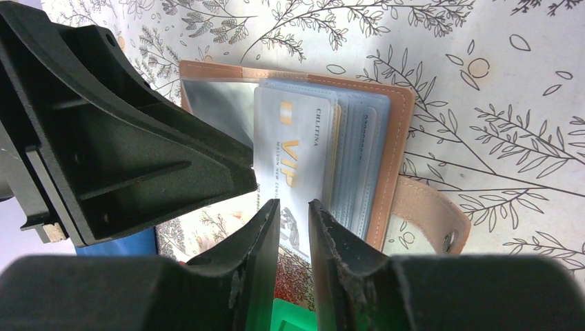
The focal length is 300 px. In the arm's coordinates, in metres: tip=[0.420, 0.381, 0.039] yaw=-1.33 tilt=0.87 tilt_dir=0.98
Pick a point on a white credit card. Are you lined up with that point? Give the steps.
White credit card: at (293, 115)
Where the gripper would land, going straight down: (305, 199)
Offset right in the picture ≈ -0.007 m
Offset up in the picture ≈ 0.044 m
Picture right, in the arm's axes = (cos(yaw), sin(yaw)) = (cos(-1.33), sin(-1.33)) = (0.238, -0.971)
Picture up, in the arm's axes = (-sin(yaw), cos(yaw)) = (0.971, 0.238)
Move = offset right · picture right + offset up · picture up = -0.007 · (0.238, -0.971) + 0.044 · (0.971, 0.238) = (0.041, 0.017) m
Target = tip + move = (0.420, 0.381) + (0.041, 0.017) = (0.461, 0.398) m
Length of the move = √(0.041² + 0.017²) = 0.044 m
Lined up (within 0.02 m)? 0.044 ≥ 0.02, so no
